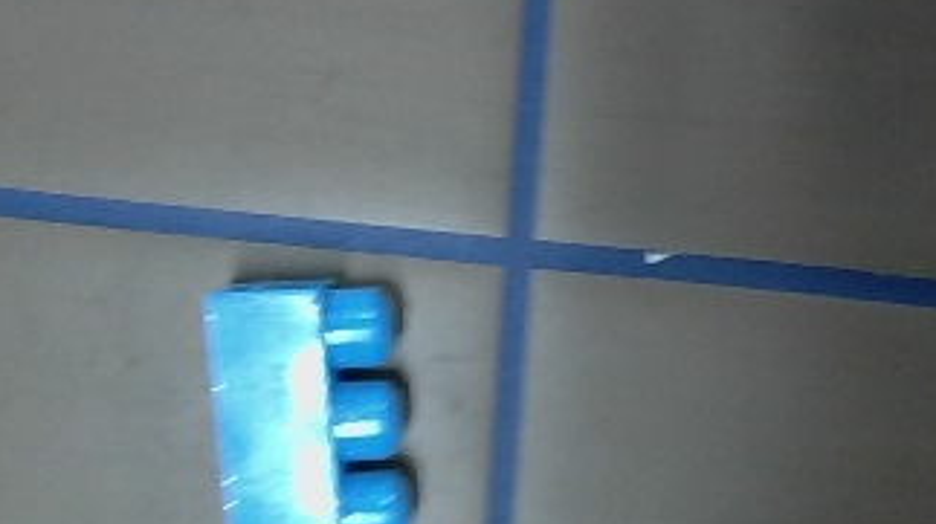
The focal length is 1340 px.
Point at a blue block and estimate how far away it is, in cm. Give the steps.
Pixel: (299, 415)
Opposite edges: (214, 432), (405, 414)
Apparent span = √((405 - 214)² + (432 - 414)²) = 192 px
True span ≈ 6.2 cm
Depth = focal length · true span / apparent span = 1340 · 6.2 / 192 = 43.3 cm
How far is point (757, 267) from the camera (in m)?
0.46
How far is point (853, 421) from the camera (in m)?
0.47
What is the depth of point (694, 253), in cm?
46.4
